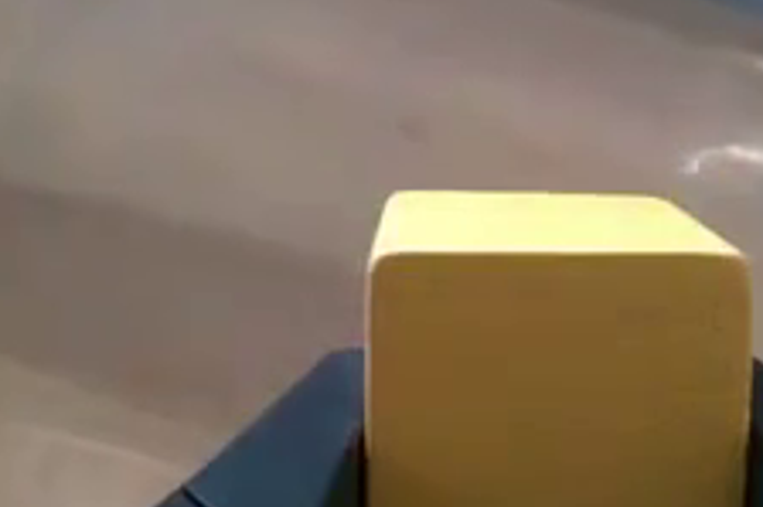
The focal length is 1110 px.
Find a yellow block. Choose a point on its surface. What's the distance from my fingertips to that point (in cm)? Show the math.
Where the fingertips would meet: pixel (525, 396), depth ≈ 10.9 cm
Yellow block: pixel (560, 372), depth ≈ 8.3 cm
Forward = object depth - fingertip depth = 8.3 - 10.9 = -2.6 cm
Right of the fingertips ≈ 0.0 cm
Down from the fingertips ≈ -0.6 cm
Distance = √(forward² + right² + down²) = √((-2.6)² + 0.0² + (-0.6)²) = 2.7 cm
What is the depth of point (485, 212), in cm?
10.4
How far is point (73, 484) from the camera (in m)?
0.18
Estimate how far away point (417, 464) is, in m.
0.08
